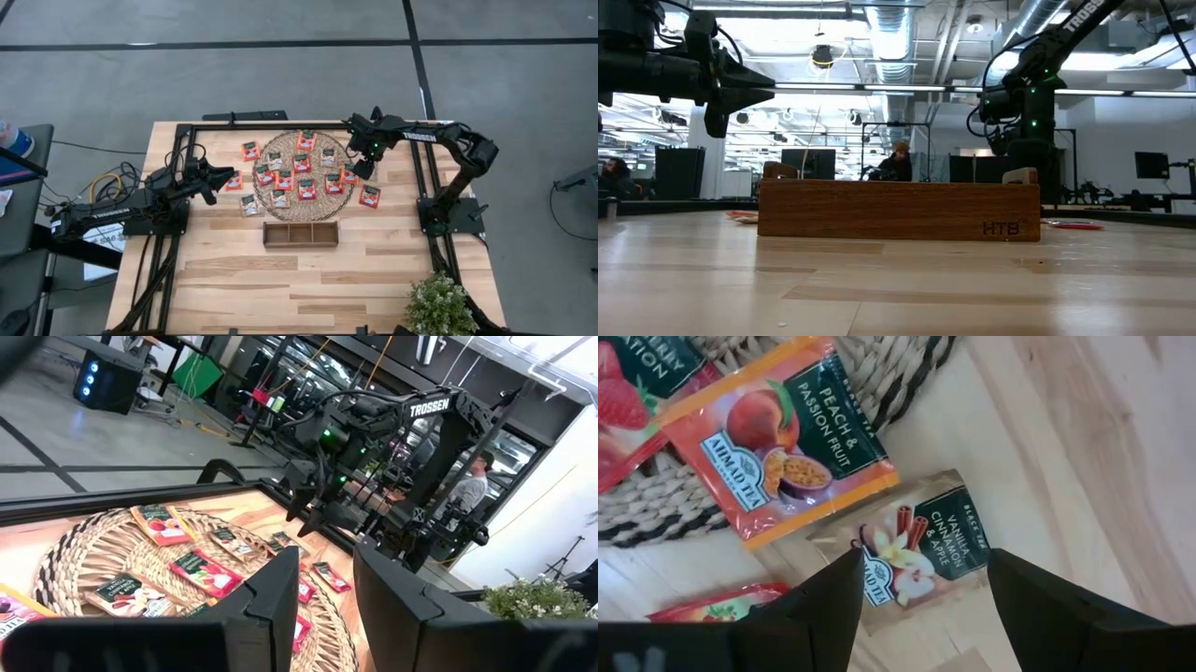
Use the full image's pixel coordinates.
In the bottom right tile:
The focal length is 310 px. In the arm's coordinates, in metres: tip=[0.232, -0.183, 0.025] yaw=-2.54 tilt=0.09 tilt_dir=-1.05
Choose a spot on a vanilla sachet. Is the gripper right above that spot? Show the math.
Vanilla sachet: pixel (920, 550)
Spot straight below the gripper: (919, 523)
Gap right in the picture ~ 0.000 m
Gap up in the picture ~ -0.014 m
Picture right, in the arm's axes = (cos(yaw), sin(yaw)) = (cos(-2.54), sin(-2.54)) = (-0.824, -0.566)
Picture up, in the arm's axes = (-sin(yaw), cos(yaw)) = (0.566, -0.824)
Move = gap right * picture right + gap up * picture up = 0.000 * (-0.824, -0.566) + (-0.014) * (0.566, -0.824) = (-0.008, 0.012) m
Goal = tip + move = (0.232, -0.183) + (-0.008, 0.012) = (0.224, -0.171) m
Length of the move = sqrt((-0.008)**2 + 0.012**2) = 0.014 m
Lined up (within 0.02 m)? 0.014 < 0.02, so yes
